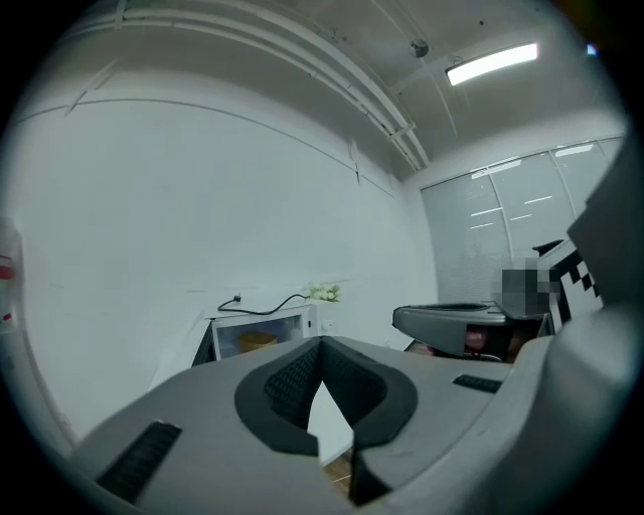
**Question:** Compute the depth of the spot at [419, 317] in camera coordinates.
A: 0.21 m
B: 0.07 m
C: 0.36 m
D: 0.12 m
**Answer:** D: 0.12 m

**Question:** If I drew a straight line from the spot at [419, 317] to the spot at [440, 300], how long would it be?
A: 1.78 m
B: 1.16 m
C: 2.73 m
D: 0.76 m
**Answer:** C: 2.73 m

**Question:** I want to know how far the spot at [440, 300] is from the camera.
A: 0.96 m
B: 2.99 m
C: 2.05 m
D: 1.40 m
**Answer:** C: 2.05 m

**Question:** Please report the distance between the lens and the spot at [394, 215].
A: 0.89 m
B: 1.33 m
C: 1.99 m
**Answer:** C: 1.99 m

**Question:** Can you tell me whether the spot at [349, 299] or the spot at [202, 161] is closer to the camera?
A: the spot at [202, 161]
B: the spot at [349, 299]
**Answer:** A: the spot at [202, 161]

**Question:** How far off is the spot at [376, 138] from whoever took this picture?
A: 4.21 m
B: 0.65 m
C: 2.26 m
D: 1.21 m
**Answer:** C: 2.26 m

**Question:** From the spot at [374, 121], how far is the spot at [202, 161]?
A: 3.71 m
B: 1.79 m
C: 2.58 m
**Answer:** B: 1.79 m

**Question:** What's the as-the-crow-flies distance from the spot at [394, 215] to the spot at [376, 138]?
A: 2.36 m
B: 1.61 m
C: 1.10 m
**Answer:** B: 1.61 m

